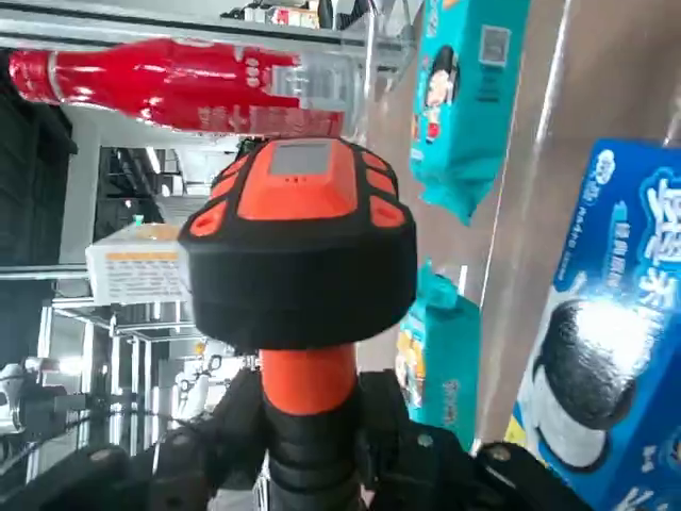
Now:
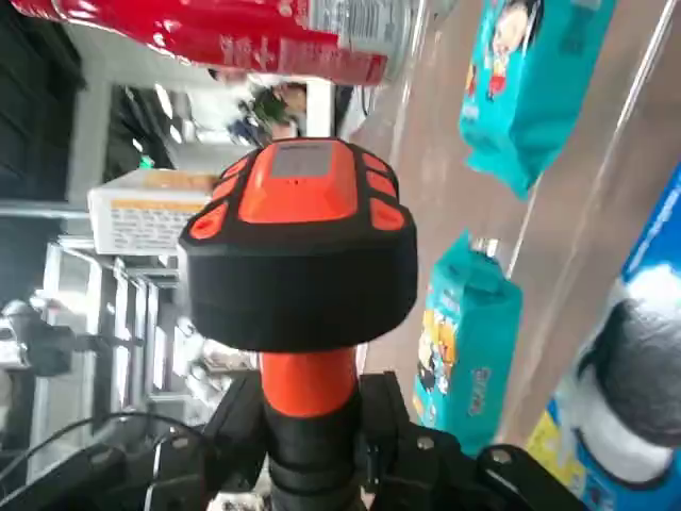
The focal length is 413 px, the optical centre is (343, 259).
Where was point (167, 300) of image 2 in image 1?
[162, 356]
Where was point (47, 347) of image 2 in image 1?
[41, 409]
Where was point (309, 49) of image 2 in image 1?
[275, 112]
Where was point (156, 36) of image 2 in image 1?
[144, 111]
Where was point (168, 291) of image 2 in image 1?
[162, 344]
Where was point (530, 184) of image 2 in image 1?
[471, 212]
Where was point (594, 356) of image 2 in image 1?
[542, 358]
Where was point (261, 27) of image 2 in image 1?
[232, 97]
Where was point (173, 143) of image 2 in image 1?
[163, 198]
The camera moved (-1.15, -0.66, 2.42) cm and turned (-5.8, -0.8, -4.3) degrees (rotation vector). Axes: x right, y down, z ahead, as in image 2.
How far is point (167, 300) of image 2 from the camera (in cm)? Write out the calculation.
Match in image 1: (162, 356)
Lens distortion: small
Corrected for the turn = (162, 356) rotated by (5.8, 0.8, 4.3) degrees = (167, 299)
Parallax in y = 299 − 300 = -1 px, too small to triangulate
Depth by eye ≈ 442.0 cm
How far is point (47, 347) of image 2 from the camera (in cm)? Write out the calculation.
Match in image 1: (41, 409)
Lens distortion: small
Corrected for the turn = (41, 409) rotated by (5.8, 0.8, 4.3) degrees = (50, 340)
Parallax in y = 340 − 347 = -7 px, too small to triangulate
Depth by eye ≈ 75.8 cm
